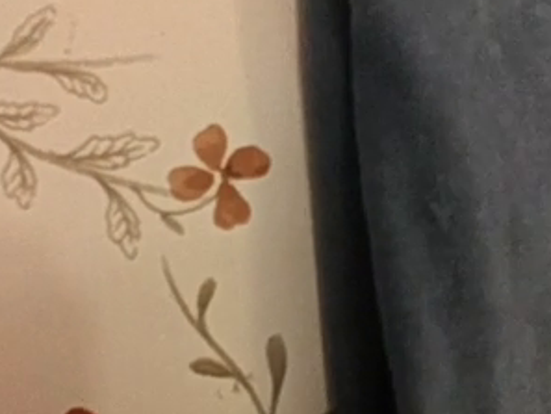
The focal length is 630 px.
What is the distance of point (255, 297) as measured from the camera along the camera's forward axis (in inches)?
3.72

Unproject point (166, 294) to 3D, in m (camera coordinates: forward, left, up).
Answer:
(0.088, 0.016, -0.012)

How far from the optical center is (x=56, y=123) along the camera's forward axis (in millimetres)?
83

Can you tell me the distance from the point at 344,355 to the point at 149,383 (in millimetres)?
33

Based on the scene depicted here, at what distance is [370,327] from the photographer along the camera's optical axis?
103 mm

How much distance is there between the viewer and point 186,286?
90 mm

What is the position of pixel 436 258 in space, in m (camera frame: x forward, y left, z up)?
(0.101, -0.026, -0.008)

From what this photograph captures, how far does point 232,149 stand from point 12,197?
33 millimetres

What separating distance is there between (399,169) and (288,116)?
2.0 centimetres

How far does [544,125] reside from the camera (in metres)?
0.117

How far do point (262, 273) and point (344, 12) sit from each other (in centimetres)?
4.6

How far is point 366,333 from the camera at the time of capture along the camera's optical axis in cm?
10.3

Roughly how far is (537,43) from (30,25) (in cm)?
9.4

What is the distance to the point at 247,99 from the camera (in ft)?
0.313

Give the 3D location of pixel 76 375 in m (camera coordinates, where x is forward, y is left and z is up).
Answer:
(0.082, 0.028, -0.022)

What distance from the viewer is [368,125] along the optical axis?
102 millimetres

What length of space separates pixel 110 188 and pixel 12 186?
14 mm

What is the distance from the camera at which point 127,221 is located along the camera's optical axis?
0.087 meters
